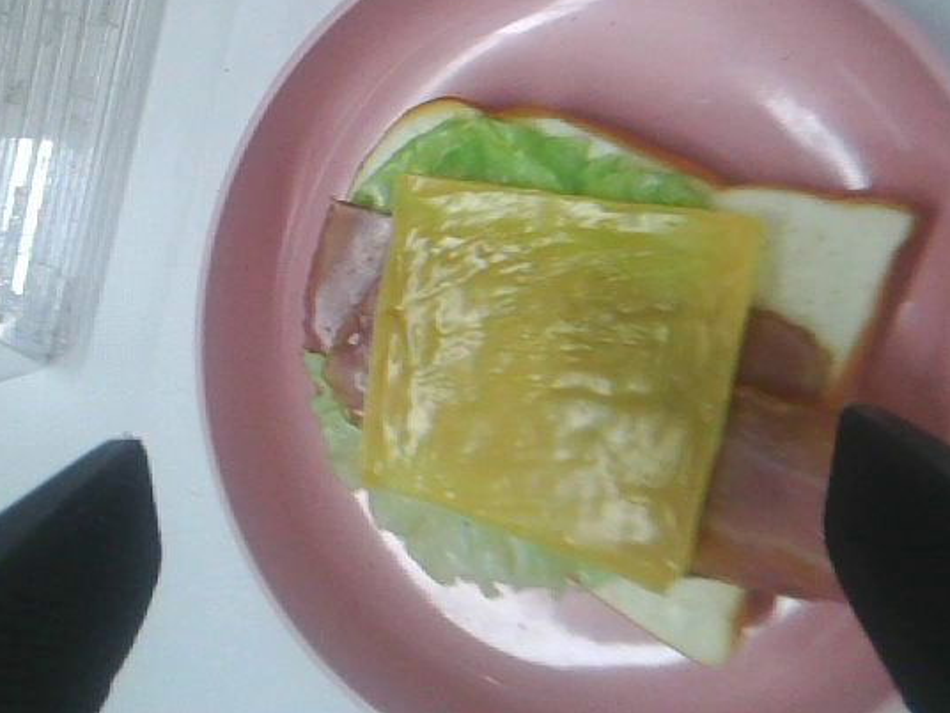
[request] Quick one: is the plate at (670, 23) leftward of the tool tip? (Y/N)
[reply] N
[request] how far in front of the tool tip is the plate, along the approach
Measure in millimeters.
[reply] 120mm
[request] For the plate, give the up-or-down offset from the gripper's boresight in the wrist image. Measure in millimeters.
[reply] up: 48mm
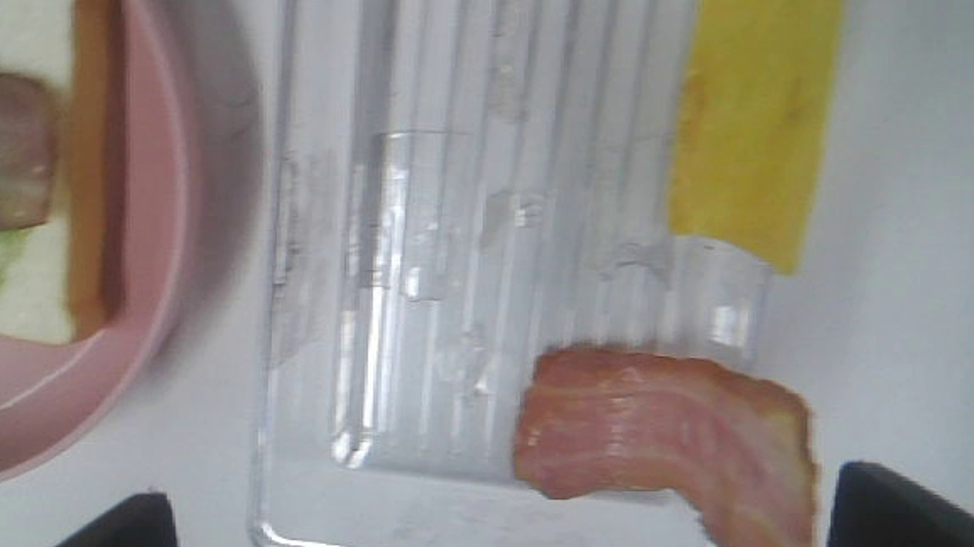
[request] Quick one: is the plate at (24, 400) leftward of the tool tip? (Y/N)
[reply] Y
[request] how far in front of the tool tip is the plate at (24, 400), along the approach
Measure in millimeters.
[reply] 163mm
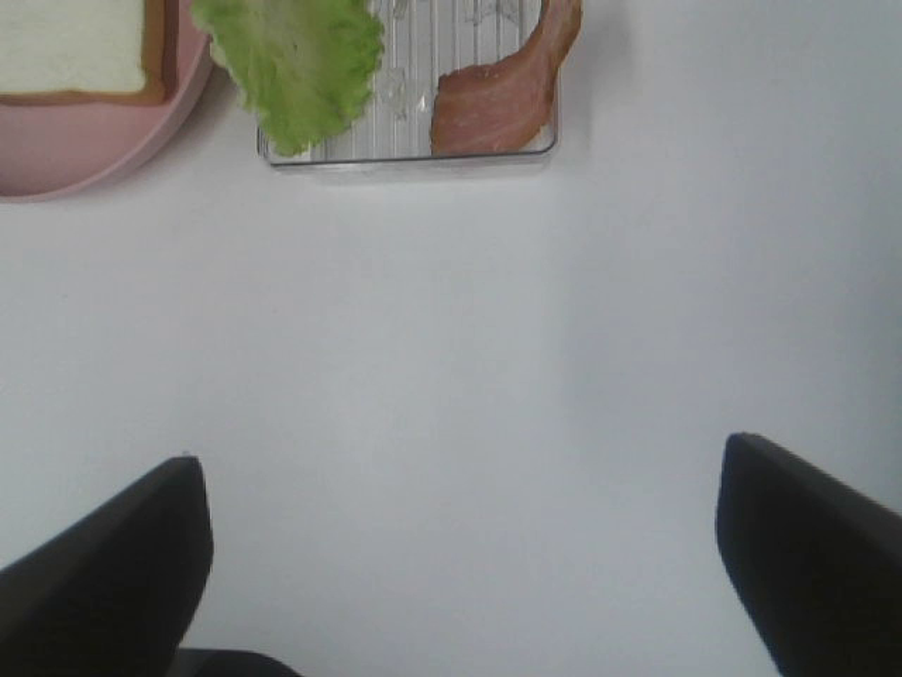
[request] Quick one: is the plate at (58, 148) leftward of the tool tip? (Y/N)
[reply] Y
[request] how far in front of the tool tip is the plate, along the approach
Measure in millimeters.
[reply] 280mm
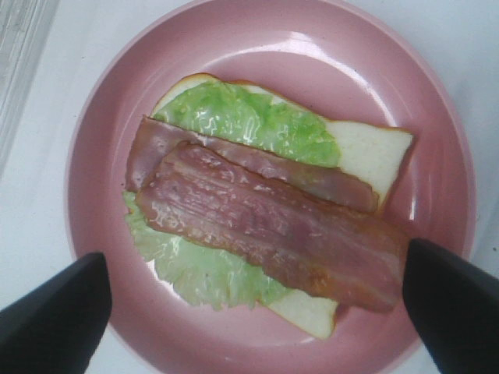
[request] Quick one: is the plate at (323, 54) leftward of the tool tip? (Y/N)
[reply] N
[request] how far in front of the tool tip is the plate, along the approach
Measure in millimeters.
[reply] 118mm
